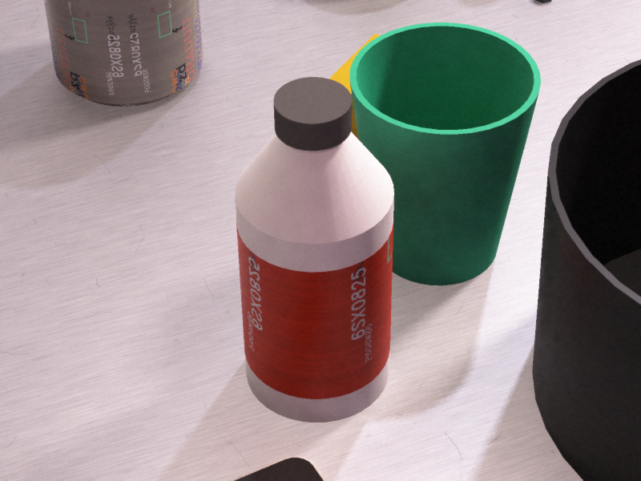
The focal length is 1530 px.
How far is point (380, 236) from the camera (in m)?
0.61
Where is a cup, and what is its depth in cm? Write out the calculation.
Pixel: (445, 166)
Edges: (394, 272), (459, 23)
Size in the image = √((459 − 394)² + (272 − 23)²) = 257 px
Actual size ≈ 12.1 cm
Depth = focal length × actual size ÷ size in the image = 1530 × 12.1 ÷ 257 = 72.0 cm
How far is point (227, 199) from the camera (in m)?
0.77
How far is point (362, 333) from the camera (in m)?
0.63
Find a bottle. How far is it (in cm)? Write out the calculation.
Pixel: (315, 260)
Edges: (238, 249), (392, 249)
Size in the image = 392 − 238 = 154 px
Actual size ≈ 6.2 cm
Depth = focal length × actual size ÷ size in the image = 1530 × 6.2 ÷ 154 = 61.6 cm
